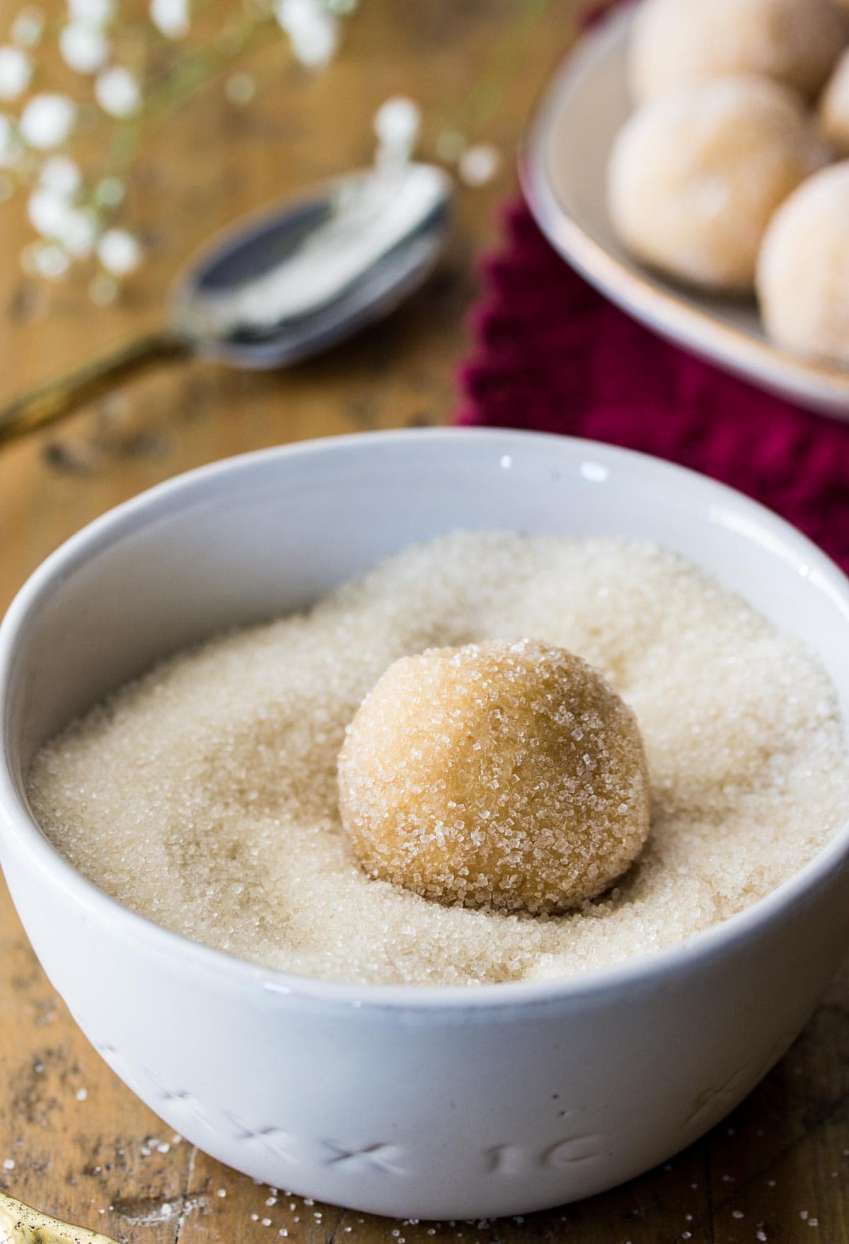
For a 4.6 centimeters opening, is the sugar-coated dough ball located at <495, 779> narrow enough?
Options: Yes | No
Yes

Say the depth of the sugar-coated dough ball located at <495, 779>.
Options: 14.7 centimeters | 8.9 centimeters | 24.5 centimeters | 5.3 centimeters
24.5 centimeters

